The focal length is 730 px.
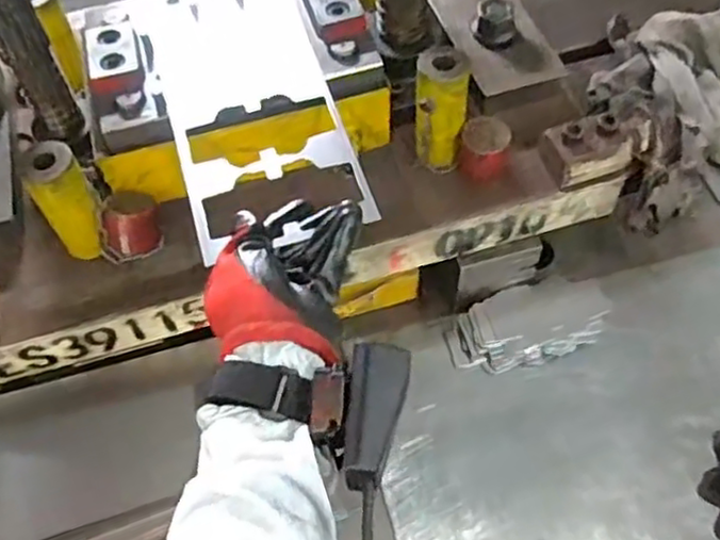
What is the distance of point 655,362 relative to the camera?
665 millimetres

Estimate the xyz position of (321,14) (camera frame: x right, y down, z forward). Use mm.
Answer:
(-31, -205, 584)

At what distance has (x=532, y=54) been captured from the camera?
0.658 m

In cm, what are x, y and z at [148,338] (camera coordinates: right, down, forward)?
(-17.2, 5.5, 59.0)

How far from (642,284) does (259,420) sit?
47.9 centimetres

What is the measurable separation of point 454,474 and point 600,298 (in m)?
0.207

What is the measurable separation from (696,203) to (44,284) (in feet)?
2.046

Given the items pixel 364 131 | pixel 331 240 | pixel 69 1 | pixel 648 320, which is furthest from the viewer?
pixel 69 1

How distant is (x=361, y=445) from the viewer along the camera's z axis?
0.346 metres

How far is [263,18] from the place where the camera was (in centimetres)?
60.9

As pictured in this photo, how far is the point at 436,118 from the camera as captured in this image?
0.579 m

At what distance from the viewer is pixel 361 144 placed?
62.5 centimetres

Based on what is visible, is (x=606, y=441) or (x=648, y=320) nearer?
(x=606, y=441)

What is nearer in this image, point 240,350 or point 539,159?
point 240,350

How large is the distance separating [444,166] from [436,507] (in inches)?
11.09

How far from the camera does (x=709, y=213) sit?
0.741 m

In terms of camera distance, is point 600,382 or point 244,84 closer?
point 244,84

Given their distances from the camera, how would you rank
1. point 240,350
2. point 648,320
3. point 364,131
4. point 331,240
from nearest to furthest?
point 240,350 → point 331,240 → point 364,131 → point 648,320

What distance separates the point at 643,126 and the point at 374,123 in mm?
221

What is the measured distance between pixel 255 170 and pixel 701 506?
0.439 metres

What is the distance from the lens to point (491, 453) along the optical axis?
0.617 metres

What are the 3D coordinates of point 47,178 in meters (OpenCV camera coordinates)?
(-0.222, -0.065, 0.516)

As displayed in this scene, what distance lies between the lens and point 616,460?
61.5cm
